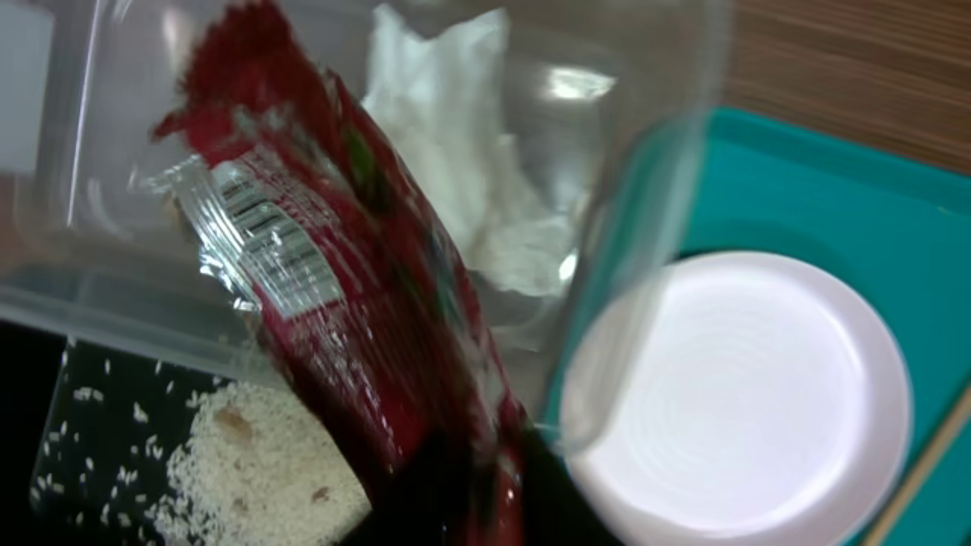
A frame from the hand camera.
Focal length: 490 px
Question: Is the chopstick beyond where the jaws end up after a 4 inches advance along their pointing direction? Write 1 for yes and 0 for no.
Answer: 1

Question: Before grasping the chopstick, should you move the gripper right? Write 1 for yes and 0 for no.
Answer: 1

